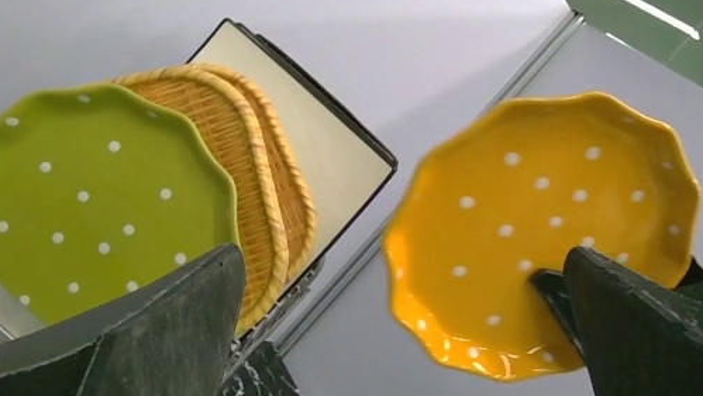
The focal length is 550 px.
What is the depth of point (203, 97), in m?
0.399
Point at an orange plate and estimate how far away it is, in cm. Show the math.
Location: (541, 220)
Endpoints: (415, 337), (662, 123)
Size in the image = √((662 − 415)² + (337 − 123)²) = 327 px
True size ≈ 19.6 cm
Depth = focal length × true size / size in the image = 550 × 19.6 / 327 = 33.0 cm
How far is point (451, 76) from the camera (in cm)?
100.7
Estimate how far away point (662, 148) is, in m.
0.322
